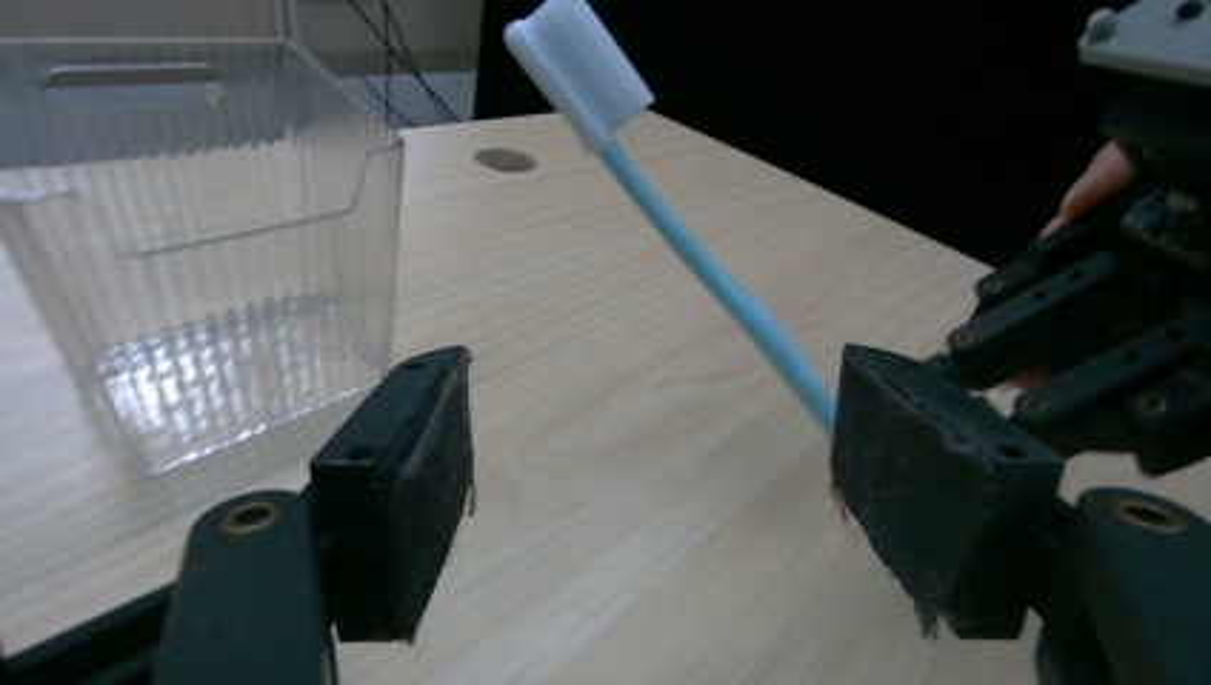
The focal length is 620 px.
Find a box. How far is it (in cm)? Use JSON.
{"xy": [204, 166], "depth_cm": 24.7}
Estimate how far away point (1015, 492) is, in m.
0.064
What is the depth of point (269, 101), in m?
0.251
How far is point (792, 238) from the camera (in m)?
0.483
